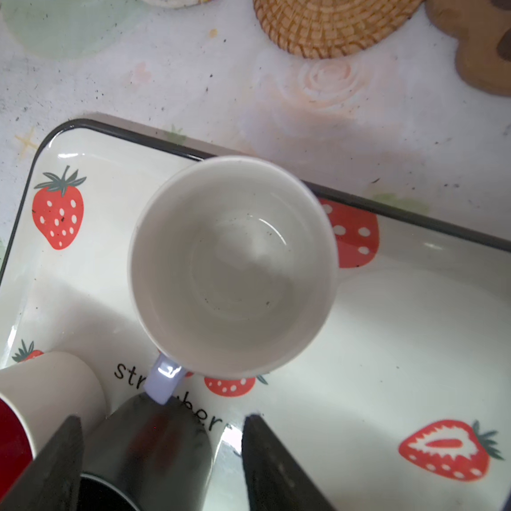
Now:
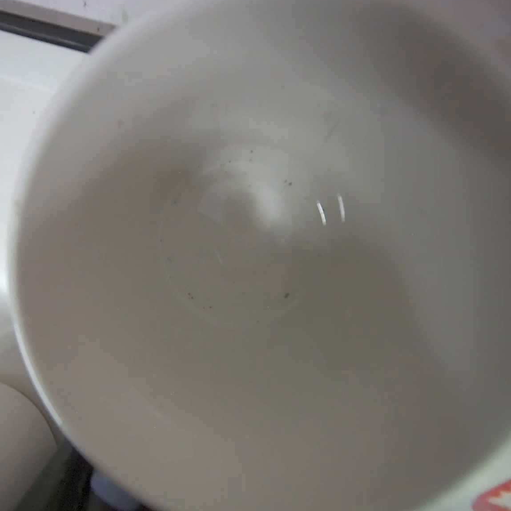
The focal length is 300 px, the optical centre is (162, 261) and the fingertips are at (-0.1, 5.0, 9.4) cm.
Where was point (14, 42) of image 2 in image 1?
[107, 139]
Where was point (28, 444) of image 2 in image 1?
[88, 395]
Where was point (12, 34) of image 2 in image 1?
[107, 135]
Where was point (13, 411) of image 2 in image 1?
[79, 372]
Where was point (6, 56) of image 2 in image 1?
[101, 146]
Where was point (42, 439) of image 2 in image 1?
[95, 396]
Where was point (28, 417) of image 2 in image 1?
[88, 379]
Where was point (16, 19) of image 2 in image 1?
[110, 127]
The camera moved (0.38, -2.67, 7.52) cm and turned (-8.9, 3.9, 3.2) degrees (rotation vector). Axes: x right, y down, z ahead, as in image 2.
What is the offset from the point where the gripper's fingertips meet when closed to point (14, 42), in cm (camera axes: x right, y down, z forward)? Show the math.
Same point in image 1: (107, 139)
Lens distortion: small
Without the rotation = (107, 139) rotated by (8.9, -3.9, -3.2) degrees = (71, 82)
Parallax in x = 71 - 14 = 57 px
Pixels from centre = 71 - 162 = -91 px
Depth = (focal length · move right - pixels from centre · move ahead) / parallax = (300 · 0.38 - (-91) · 7.52) / 57 = (114 - (-684.32)) / 57 = 798.32 / 57 = 14.0 cm
Right of the camera ≈ -6.9 cm
Down from the camera ≈ -9.6 cm
From the fingertips = (right, down, depth) - fingertips = (-6.9, -9.6, 14.0) - (-0.1, 5.0, 9.4) = (-6.8, -14.6, 4.6) cm
Would the fingertips close on that exact spot? no
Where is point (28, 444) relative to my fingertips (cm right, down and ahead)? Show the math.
Same point in image 1: (88, 395)
Lens distortion: small
Without the rotation = (88, 395) rotated by (8.9, -3.9, -3.2) degrees = (77, 348)
Parallax in y = 348 - 444 = -96 px
Pixels from centre = 348 - 261 = 87 px
Depth = (focal length · move down - pixels from centre · move ahead) / parallax = (300 · (-2.67) - 87 · 7.52) / (-96) = (-801 - 654.24) / (-96) = -1455.24 / (-96) = 15.2 cm
Right of the camera ≈ -6.8 cm
Down from the camera ≈ 8.6 cm
From the fingertips = (right, down, depth) - fingertips = (-6.8, 8.6, 15.2) - (-0.1, 5.0, 9.4) = (-6.7, 3.6, 5.8) cm
Would the fingertips close on that exact spot? no
